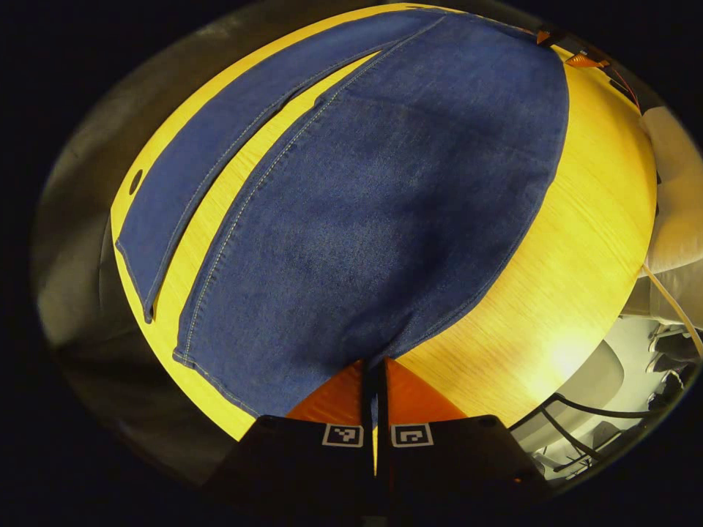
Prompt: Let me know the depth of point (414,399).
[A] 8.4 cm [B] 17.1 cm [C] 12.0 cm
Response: A

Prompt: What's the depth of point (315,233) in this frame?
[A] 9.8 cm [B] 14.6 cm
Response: B

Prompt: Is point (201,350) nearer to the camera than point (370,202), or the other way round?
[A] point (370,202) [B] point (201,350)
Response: A

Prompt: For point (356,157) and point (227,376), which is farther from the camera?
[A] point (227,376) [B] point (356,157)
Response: A

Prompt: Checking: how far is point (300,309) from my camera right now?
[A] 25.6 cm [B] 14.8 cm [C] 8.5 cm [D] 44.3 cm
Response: B

